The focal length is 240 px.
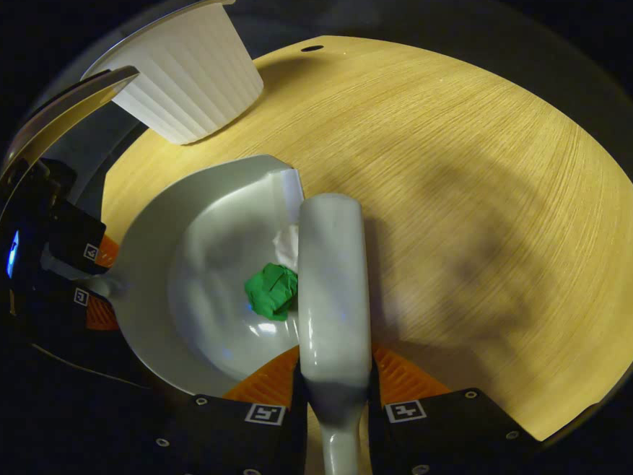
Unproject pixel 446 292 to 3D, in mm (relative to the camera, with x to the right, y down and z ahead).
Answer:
(87, 41, 133)

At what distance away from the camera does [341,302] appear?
0.344ft

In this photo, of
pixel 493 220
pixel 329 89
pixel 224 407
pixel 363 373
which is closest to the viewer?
pixel 224 407

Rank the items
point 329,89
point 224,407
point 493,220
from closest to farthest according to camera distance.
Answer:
point 224,407 < point 493,220 < point 329,89

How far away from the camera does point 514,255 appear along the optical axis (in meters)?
0.125

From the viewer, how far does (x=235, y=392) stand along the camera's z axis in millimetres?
76

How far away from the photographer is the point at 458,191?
149 millimetres

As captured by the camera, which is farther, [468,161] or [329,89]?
[329,89]

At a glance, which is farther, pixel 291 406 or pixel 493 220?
pixel 493 220

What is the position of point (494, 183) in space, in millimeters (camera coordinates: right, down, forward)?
(143, -52, 142)

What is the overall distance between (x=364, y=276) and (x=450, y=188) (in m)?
0.109

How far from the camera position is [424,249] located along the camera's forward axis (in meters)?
0.146

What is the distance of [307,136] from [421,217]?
12.8 centimetres

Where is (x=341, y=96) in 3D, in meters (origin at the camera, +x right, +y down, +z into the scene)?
(0.023, -0.168, 0.199)

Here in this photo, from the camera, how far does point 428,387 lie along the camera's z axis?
73 mm

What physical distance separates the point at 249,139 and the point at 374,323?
0.221 metres

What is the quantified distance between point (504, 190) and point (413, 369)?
167mm

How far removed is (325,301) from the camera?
0.345ft

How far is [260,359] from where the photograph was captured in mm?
146

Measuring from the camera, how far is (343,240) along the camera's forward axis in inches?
4.47

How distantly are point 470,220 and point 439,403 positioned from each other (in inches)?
5.51

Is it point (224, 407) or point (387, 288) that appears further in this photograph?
point (387, 288)

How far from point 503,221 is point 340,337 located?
0.153m
